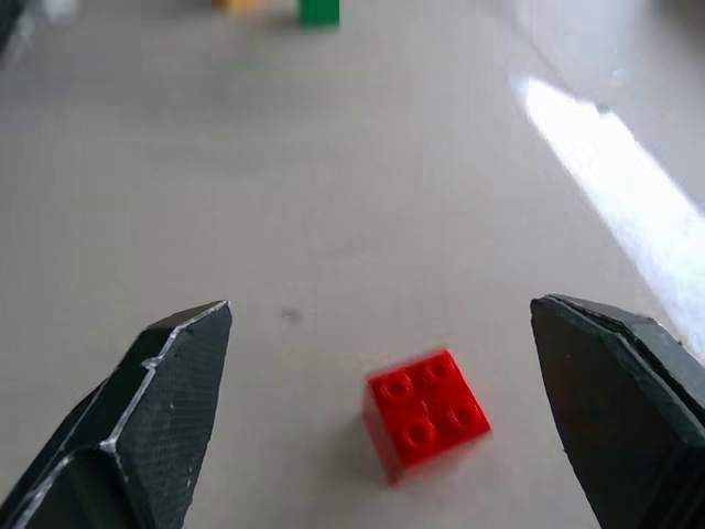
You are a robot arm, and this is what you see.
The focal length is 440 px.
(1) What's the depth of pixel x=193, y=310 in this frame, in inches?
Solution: 3.7
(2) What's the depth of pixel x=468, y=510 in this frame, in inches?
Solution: 5.5
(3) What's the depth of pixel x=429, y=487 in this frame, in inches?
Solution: 5.8
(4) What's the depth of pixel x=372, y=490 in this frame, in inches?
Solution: 5.9
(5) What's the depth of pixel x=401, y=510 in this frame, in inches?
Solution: 5.7
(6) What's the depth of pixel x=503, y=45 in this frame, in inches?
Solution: 12.8
